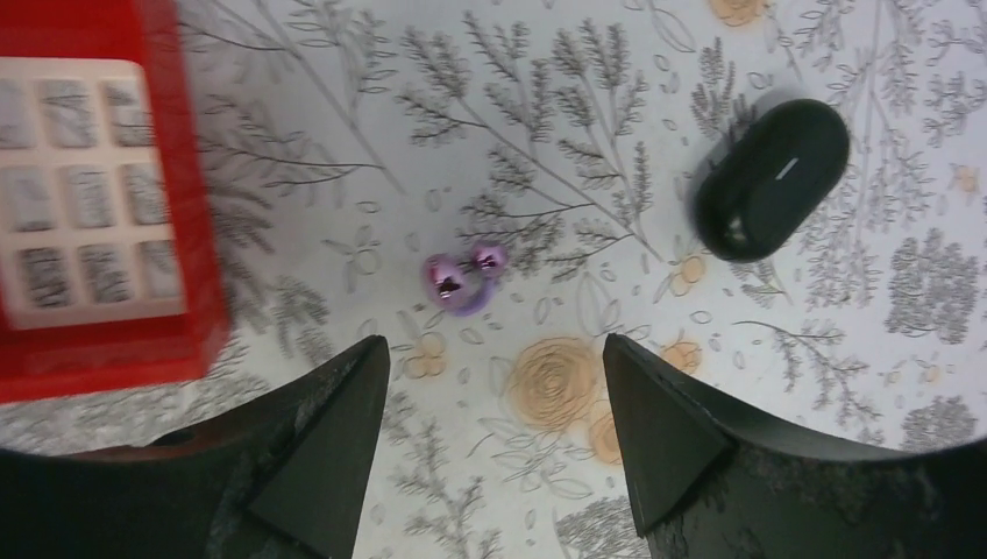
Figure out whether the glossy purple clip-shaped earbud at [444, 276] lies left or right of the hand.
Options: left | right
left
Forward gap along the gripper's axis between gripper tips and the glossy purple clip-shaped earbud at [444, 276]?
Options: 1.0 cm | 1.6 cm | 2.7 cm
2.7 cm
